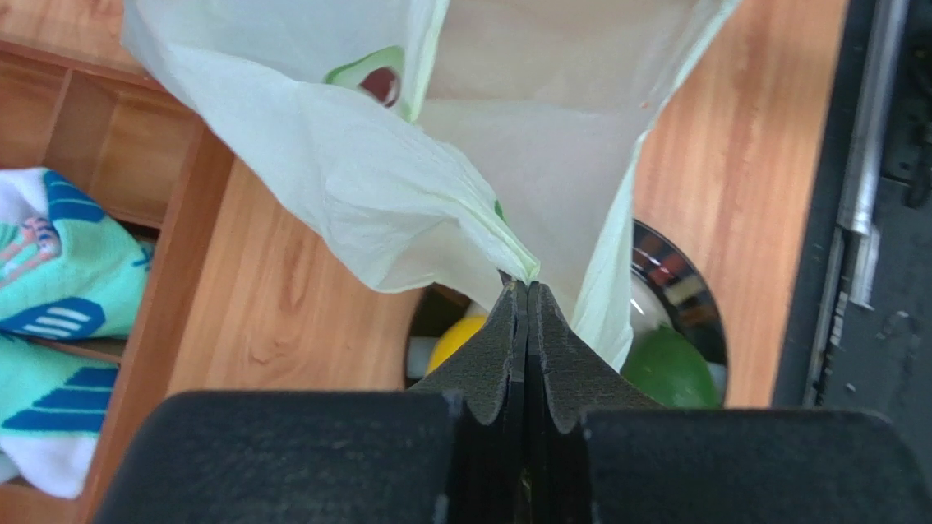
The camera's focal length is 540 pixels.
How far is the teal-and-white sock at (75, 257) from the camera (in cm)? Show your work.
Real span ≈ 9.2 cm
Edge pixels: (75, 187), (75, 339)
Span in the image = 339 - 187 = 152 px
Distance from the camera = focal length * real span / span in the image = 540 * 9.2 / 152 = 32.7 cm
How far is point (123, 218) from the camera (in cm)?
35.8
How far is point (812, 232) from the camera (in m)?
0.425
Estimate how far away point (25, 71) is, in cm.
37.0
